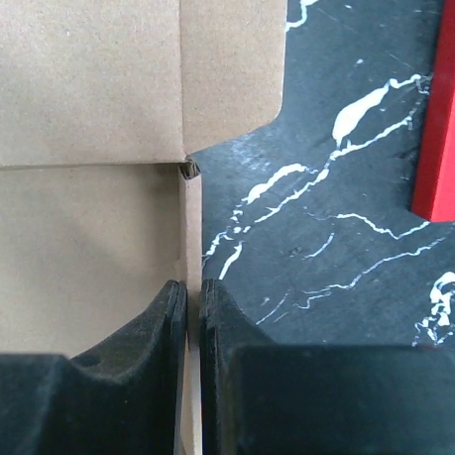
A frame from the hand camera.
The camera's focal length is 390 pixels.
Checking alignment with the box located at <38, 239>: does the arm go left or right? left
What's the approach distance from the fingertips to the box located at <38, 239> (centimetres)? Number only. 0.7
